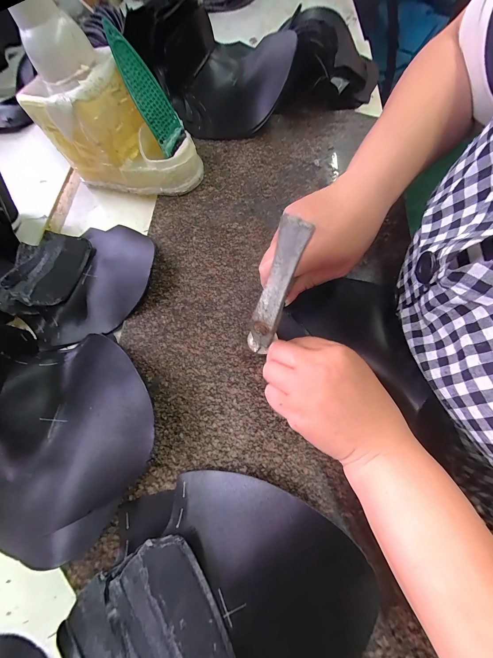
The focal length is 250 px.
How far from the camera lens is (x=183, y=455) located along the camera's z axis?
0.24 metres

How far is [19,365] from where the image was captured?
0.26 m

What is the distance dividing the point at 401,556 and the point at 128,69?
509mm

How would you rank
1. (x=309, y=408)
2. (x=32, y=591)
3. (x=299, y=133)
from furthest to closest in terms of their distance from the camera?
(x=299, y=133)
(x=32, y=591)
(x=309, y=408)

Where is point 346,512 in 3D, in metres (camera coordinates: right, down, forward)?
(0.085, 0.156, 0.215)

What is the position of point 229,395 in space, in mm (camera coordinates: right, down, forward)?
(-18, 68, 261)

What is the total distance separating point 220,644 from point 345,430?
17.7 centimetres

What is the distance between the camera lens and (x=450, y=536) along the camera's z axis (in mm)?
142

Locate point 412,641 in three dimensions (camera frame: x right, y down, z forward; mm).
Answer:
(122, 228, 184)

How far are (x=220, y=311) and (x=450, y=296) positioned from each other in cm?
21.1

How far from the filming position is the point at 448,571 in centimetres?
13.5

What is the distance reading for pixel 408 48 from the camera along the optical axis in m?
0.78

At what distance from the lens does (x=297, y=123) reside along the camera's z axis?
0.41m

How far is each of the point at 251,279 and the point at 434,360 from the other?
199 millimetres

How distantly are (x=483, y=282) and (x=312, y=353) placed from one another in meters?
0.11

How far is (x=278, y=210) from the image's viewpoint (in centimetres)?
34.3

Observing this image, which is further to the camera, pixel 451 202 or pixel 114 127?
pixel 114 127

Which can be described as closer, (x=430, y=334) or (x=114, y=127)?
(x=430, y=334)

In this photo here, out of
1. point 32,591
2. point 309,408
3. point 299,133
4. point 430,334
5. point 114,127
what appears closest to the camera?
point 309,408

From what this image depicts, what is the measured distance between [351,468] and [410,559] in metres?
0.05

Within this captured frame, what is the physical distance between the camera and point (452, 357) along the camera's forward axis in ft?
0.61

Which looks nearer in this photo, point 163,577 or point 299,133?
point 163,577

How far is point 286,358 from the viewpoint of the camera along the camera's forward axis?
0.20m
